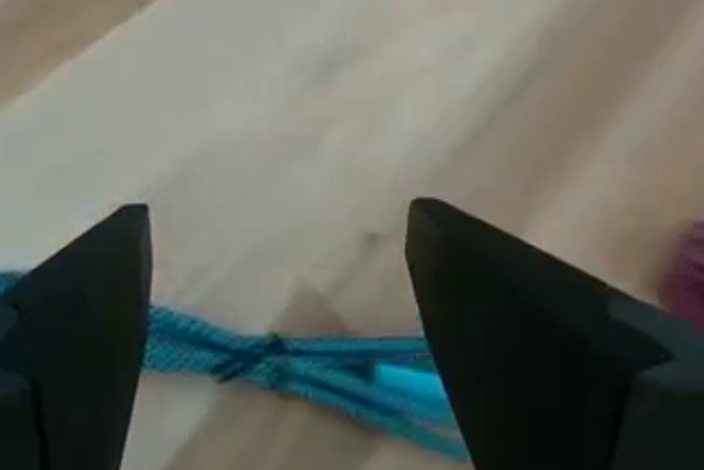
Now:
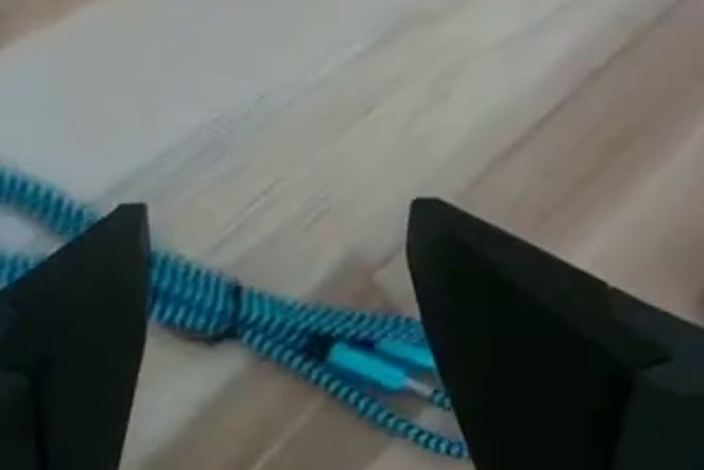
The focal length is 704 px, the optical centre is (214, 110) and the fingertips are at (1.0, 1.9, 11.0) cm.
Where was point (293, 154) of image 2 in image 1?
[244, 195]
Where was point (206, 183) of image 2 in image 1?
[166, 231]
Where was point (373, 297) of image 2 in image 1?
[331, 324]
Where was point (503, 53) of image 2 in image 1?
[434, 72]
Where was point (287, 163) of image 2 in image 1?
[238, 204]
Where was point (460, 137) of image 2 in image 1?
[405, 155]
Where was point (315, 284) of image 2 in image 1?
[275, 318]
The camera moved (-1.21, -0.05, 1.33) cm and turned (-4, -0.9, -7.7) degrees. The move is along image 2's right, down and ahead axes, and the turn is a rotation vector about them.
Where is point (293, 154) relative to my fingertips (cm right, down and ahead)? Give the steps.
In image 1: (244, 195)
Lens distortion: small
With the camera's turn undone = (244, 195) rotated by (4, 0.9, 7.7) degrees = (247, 150)
Shift in x = 247 - 293 = -46 px
Pixels from centre = 247 - 214 = 33 px
Depth = (focal length * move right - pixels from centre * move ahead) / shift = (704 * (-1.21) - 33 * 1.33) / (-46) = (-851.84 - 43.89) / (-46) = -895.73 / (-46) = 19.5 cm
Right of the camera = (x - centre x) * depth / focal length = (293 - 214) * 19.5 / 704 = 2.2 cm
Down from the camera = (y - centre y) * depth / focal length = (154 - 110) * 19.5 / 704 = 1.2 cm
Offset = (right, down, depth) - fingertips = (2.2, 1.2, 19.5) - (1.0, 1.9, 11.0) = (1.2, -0.7, 8.5) cm
Would the fingertips close on that exact spot? no
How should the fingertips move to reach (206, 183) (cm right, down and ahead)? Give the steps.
In image 1: (166, 231)
Lens distortion: small
With the camera's turn undone = (166, 231) rotated by (4, 0.9, 7.7) degrees = (165, 174)
Shift in x = 165 - 206 = -41 px
Pixels from centre = 165 - 214 = -49 px
Depth = (focal length * move right - pixels from centre * move ahead) / shift = (704 * (-1.21) - (-49) * 1.33) / (-41) = (-851.84 - (-65.17)) / (-41) = -786.67 / (-41) = 19.2 cm
Right of the camera = (x - centre x) * depth / focal length = (206 - 214) * 19.2 / 704 = -0.2 cm
Down from the camera = (y - centre y) * depth / focal length = (183 - 110) * 19.2 / 704 = 2.0 cm
Offset = (right, down, depth) - fingertips = (-0.2, 2.0, 19.2) - (1.0, 1.9, 11.0) = (-1.2, 0.1, 8.2) cm
Would the fingertips close on that exact spot? no
